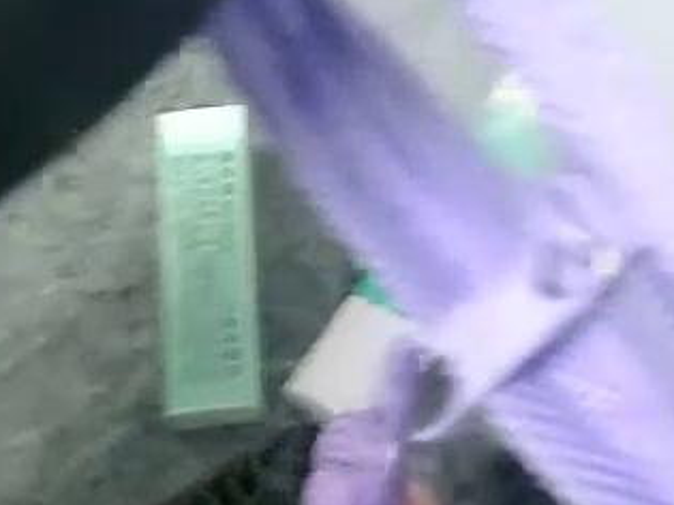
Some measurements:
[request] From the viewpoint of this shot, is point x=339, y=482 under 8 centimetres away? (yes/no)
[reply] No.
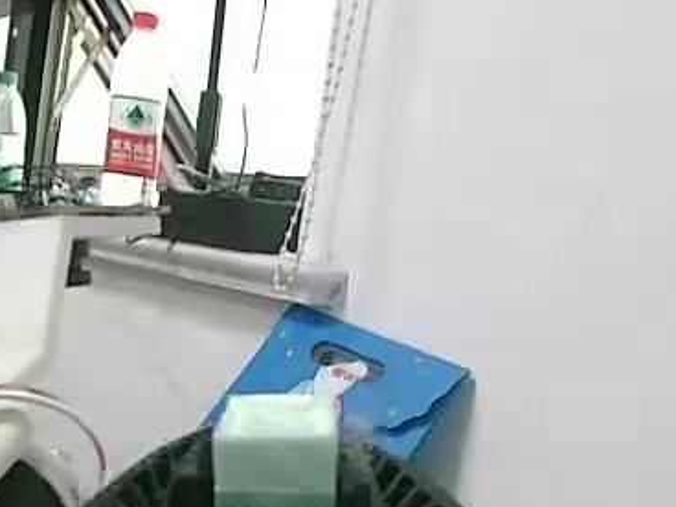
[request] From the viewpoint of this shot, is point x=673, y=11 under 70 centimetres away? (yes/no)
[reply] Yes.
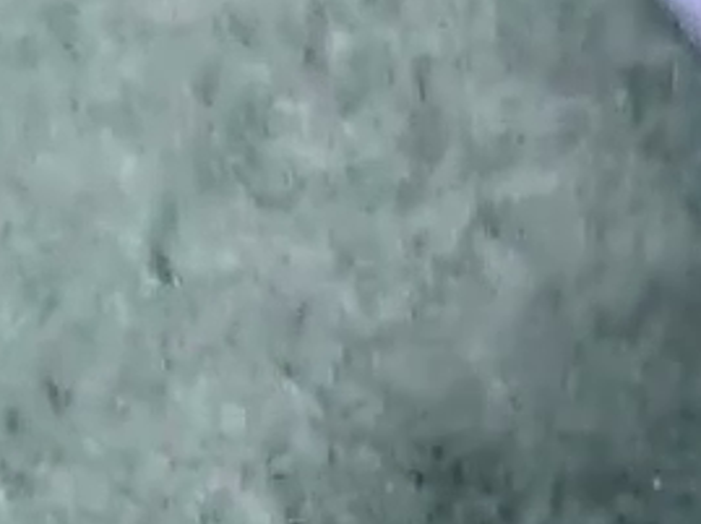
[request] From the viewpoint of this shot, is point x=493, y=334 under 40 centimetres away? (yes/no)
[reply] Yes.
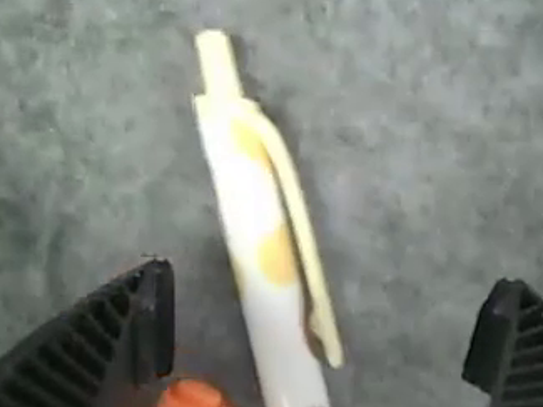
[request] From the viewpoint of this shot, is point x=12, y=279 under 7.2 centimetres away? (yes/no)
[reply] No.
